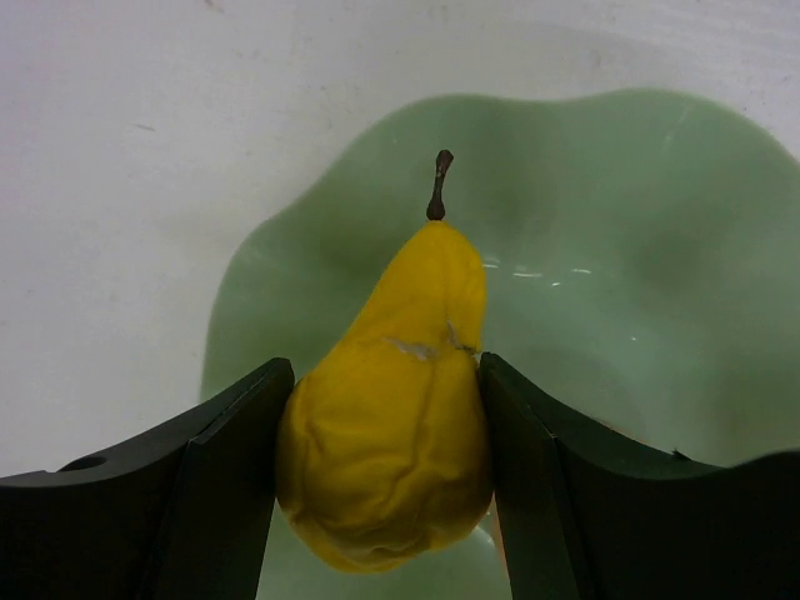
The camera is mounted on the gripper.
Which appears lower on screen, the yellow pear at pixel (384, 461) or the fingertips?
In the shot, the yellow pear at pixel (384, 461) appears lower than the fingertips.

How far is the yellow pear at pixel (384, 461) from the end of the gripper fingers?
The gap is 4.6 cm.

